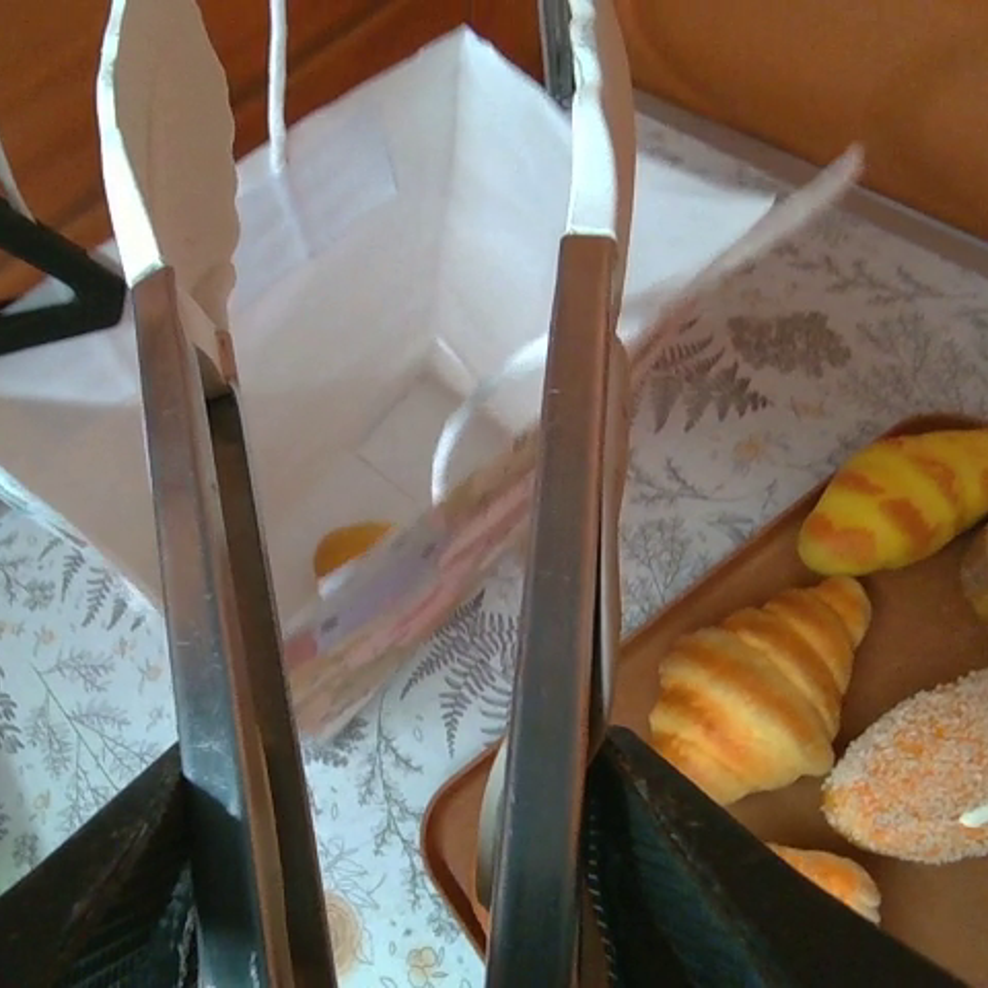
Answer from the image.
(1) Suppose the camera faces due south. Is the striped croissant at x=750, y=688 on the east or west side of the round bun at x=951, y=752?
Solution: east
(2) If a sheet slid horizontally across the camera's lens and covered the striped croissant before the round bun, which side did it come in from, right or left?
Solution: left
